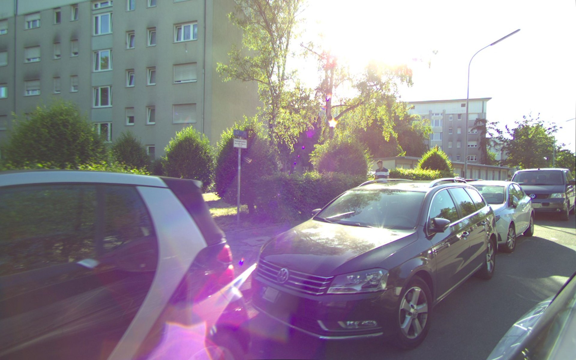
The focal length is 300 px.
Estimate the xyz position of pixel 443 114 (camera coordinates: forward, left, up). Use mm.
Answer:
(60248, -32291, 12171)

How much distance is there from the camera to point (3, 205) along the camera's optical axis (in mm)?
1433

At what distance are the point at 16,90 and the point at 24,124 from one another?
26.9 meters

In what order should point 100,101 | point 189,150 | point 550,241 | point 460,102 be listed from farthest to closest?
point 460,102, point 100,101, point 189,150, point 550,241

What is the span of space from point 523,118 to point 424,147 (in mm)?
15891

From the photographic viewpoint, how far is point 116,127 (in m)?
22.0

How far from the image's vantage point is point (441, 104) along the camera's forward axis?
6045cm

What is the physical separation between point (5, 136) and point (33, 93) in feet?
83.9

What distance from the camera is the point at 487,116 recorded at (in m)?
54.2

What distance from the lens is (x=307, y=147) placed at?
2213 inches

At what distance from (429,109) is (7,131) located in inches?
2630

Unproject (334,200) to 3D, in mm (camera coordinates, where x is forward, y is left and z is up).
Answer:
(4285, -729, -331)

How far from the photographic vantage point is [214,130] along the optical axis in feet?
65.5

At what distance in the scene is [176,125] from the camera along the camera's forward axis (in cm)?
2043

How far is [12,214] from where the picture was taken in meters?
1.39

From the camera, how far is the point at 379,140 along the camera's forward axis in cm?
3359

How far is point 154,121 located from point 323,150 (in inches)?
556

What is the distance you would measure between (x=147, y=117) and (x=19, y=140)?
1690 cm

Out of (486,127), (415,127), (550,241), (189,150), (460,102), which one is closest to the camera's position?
(550,241)

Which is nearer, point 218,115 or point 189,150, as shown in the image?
point 189,150

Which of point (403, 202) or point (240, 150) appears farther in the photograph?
point (240, 150)

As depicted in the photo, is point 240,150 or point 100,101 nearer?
point 240,150

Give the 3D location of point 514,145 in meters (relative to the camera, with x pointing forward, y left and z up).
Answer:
(46.71, -36.21, 4.78)
